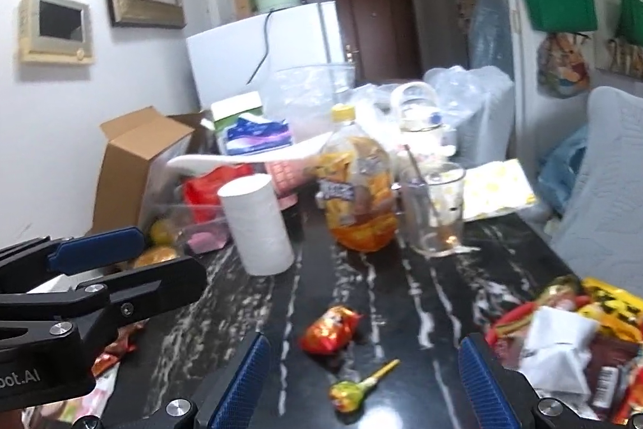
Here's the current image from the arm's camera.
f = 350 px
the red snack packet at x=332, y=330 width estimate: 3.7cm
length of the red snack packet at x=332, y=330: 6.0cm
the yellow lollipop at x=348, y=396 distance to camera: 27.0cm
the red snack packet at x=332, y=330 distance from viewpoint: 33.0cm
